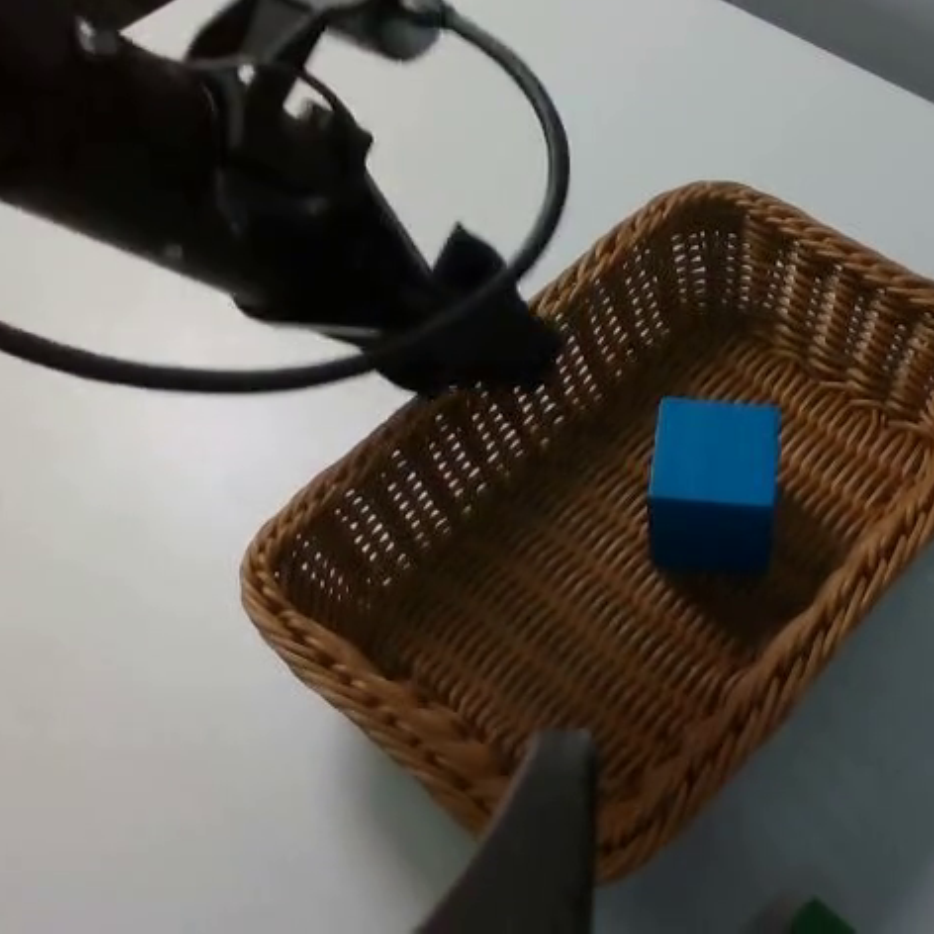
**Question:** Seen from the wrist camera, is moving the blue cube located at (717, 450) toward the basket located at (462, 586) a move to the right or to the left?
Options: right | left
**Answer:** left

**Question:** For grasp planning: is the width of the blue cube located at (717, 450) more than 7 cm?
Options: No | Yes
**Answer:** No

